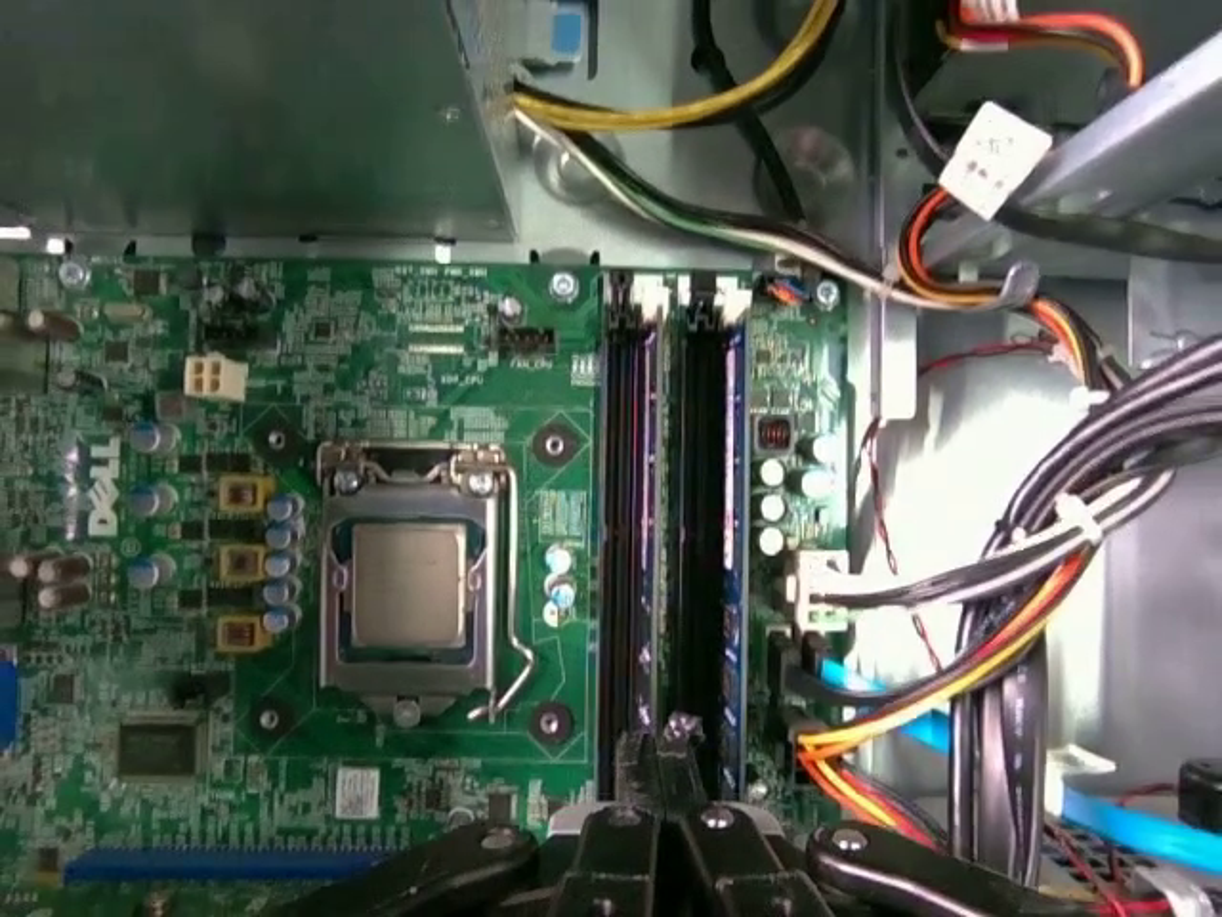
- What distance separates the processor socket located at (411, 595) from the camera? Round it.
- 20 cm
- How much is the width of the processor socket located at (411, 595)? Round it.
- 3 cm
